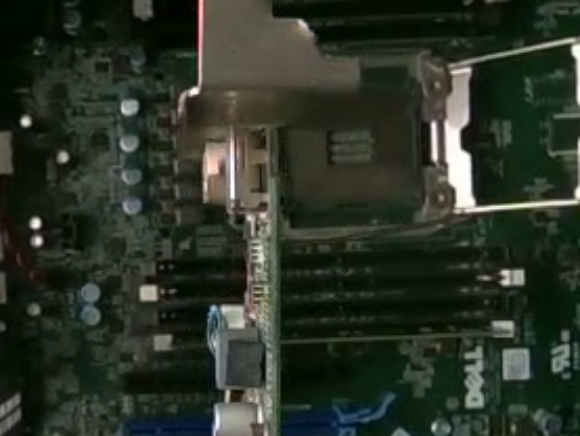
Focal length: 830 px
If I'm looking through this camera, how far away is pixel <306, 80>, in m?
Roughly 0.125 meters from the viewpoint.
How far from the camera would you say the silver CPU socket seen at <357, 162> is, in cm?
Around 35.7 centimeters.
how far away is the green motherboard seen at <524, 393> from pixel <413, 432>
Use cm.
~5.0 centimeters
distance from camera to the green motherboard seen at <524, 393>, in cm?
About 36.1 centimeters from the camera.
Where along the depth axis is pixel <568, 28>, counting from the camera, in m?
0.370 meters from the camera.
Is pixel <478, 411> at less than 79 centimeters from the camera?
Yep
